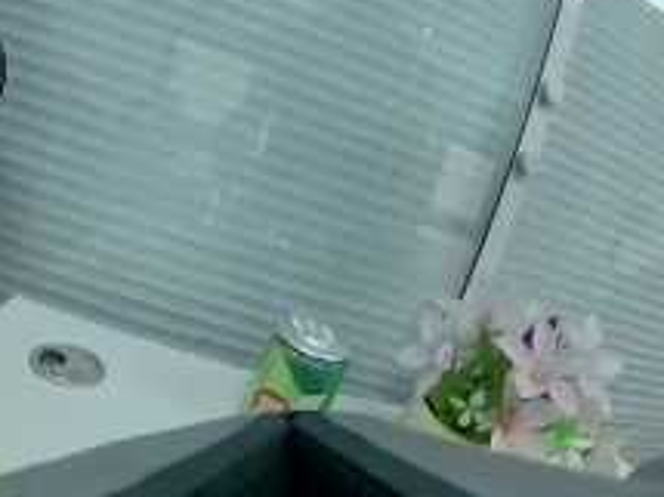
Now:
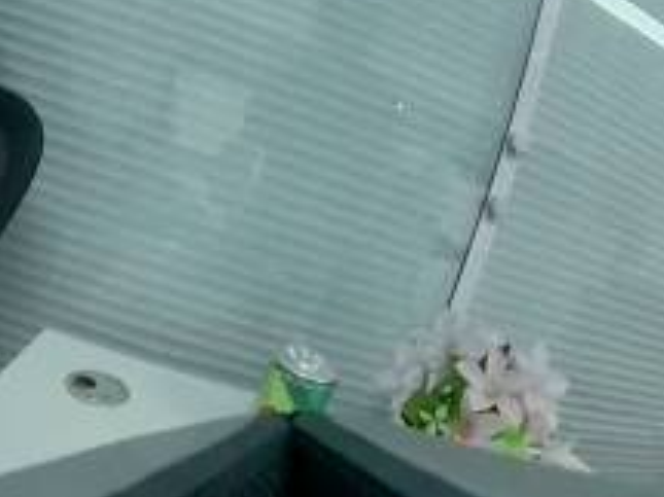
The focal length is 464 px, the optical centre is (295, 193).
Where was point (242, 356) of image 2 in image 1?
[238, 329]
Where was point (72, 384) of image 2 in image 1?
[39, 359]
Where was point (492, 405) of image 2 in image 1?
[543, 391]
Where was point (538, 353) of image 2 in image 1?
[590, 328]
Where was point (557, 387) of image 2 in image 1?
[609, 370]
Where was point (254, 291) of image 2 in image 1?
[253, 255]
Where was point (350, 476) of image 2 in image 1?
on the gripper
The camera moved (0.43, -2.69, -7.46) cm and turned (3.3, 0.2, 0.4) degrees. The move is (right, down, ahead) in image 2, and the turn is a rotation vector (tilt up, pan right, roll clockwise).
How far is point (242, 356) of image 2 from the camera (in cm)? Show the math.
Match in image 1: (238, 329)
Lens distortion: small
Corrected for the turn = (238, 329) rotated by (-3.3, -0.2, -0.4) degrees = (236, 359)
Disparity in x = 236 - 242 = -6 px, too small to triangulate
Depth: about 61.4 cm
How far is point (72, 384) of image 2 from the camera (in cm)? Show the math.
Match in image 1: (39, 359)
Lens distortion: too large to triangulate
Depth: about 42.5 cm
